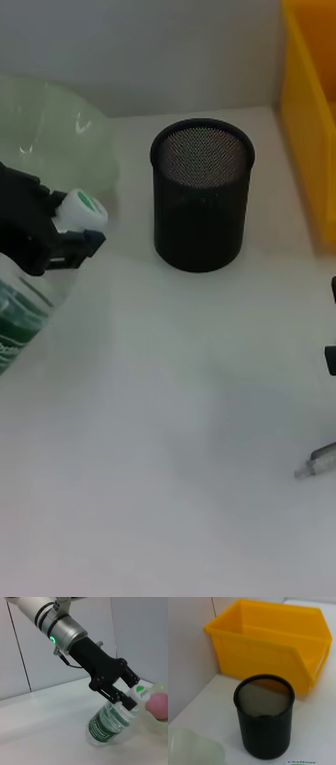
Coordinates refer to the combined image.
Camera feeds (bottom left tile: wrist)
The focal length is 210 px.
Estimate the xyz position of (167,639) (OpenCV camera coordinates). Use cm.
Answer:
(24.4, -12.2, 62.6)

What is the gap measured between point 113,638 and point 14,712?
513mm

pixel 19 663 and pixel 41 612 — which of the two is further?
pixel 19 663

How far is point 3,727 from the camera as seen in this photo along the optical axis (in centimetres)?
61.7

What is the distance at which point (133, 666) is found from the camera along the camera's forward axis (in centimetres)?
84.5

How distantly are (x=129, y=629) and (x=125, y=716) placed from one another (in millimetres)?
510

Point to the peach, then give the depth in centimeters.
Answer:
(159, 705), 49.3 centimeters

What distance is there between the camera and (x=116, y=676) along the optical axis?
1.176 ft

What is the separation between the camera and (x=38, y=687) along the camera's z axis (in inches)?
34.70

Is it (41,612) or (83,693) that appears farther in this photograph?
(83,693)

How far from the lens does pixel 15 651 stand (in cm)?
80.8

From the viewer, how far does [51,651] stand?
85.8 cm

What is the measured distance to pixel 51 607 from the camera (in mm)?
371

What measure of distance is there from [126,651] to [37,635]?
35.9cm

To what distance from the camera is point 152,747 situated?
0.431 metres

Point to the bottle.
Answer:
(107, 724)

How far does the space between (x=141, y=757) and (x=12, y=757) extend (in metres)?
0.275

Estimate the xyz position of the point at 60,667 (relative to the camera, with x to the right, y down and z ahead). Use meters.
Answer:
(-0.099, -0.058, 0.888)

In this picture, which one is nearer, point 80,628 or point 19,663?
point 80,628
